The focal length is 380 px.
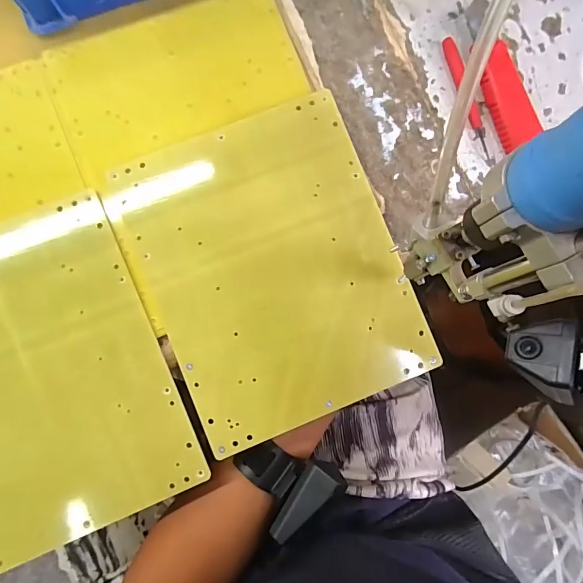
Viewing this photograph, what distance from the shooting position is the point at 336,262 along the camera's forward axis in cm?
30.6

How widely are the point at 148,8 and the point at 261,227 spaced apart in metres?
0.208

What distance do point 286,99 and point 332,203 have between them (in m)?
0.095

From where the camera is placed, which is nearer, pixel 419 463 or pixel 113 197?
pixel 113 197

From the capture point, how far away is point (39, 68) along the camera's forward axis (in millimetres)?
302

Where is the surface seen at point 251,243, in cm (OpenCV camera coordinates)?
(-3.3, -3.9, 30.3)

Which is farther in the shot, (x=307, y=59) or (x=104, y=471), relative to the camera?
(x=307, y=59)

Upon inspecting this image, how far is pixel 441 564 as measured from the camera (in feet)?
1.055

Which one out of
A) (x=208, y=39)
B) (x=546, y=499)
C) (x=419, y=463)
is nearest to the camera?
(x=208, y=39)

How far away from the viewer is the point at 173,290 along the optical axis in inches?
11.67

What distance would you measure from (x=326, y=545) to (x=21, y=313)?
1.111 feet

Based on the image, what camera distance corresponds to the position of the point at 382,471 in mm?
396

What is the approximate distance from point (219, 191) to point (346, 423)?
10.99 inches

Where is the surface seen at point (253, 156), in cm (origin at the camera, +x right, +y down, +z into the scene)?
(-3.1, -11.0, 30.7)

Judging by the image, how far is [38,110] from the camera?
300 millimetres

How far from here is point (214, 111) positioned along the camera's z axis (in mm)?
310

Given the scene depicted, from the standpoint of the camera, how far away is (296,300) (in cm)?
30.3

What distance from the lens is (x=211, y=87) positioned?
1.021 ft

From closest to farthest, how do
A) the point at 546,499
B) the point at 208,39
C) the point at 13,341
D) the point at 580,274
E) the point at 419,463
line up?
the point at 580,274 < the point at 13,341 < the point at 208,39 < the point at 419,463 < the point at 546,499

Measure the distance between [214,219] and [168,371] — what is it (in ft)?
0.413

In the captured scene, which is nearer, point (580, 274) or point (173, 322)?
point (580, 274)

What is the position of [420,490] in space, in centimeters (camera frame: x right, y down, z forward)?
(13.6, 20.9, 39.5)

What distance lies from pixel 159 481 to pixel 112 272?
0.165 m
